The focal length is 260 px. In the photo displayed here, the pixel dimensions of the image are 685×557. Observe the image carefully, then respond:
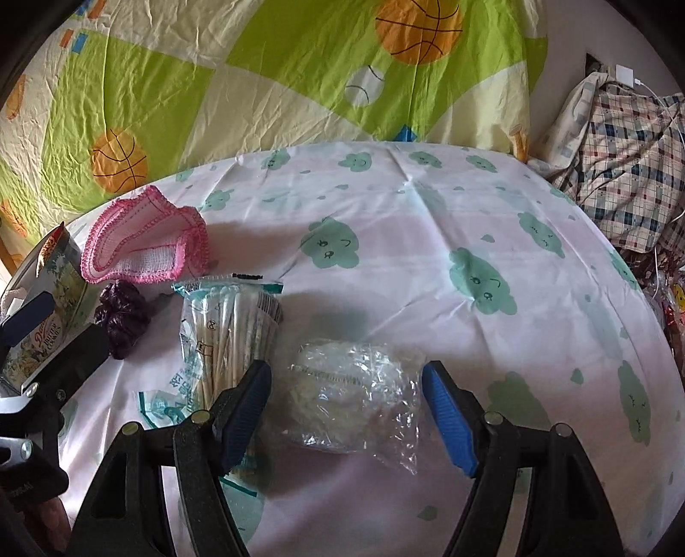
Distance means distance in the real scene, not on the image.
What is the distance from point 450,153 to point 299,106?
0.240 metres

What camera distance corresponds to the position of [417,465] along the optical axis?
9.6 centimetres

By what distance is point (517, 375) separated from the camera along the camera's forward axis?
0.119m

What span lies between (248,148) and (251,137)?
0.022 meters

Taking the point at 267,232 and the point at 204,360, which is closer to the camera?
the point at 204,360

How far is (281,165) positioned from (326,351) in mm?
296

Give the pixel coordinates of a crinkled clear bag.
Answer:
(355,394)

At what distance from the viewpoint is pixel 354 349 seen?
12.3cm

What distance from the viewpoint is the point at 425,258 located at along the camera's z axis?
18.3 centimetres

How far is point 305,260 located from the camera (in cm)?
18.8

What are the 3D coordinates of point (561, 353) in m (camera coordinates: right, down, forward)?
(0.137, 0.037, 0.122)

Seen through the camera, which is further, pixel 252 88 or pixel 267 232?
pixel 252 88

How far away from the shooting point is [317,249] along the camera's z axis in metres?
0.195

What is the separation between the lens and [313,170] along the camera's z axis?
297mm

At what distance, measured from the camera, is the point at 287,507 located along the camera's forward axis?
0.281 feet

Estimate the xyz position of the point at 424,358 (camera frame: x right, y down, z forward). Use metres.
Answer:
(0.040, 0.032, 0.127)

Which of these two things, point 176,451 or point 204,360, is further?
point 204,360

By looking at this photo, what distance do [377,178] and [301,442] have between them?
26.5 centimetres
